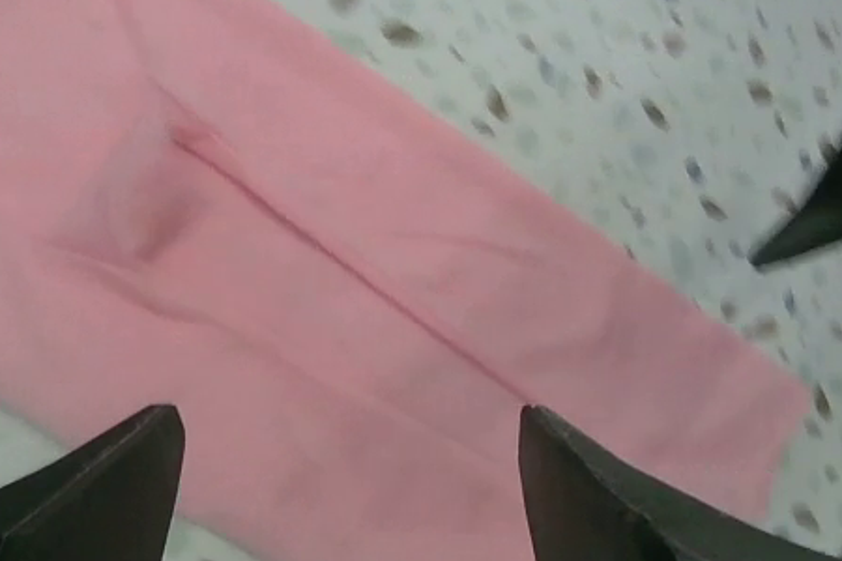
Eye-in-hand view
The left/right gap between the gripper fingers and the pink cloth at <70, 161> measures 0.142m left.
Only counting the approach direction, the pink cloth at <70, 161> is forward of the fingertip plane by 0.200m.
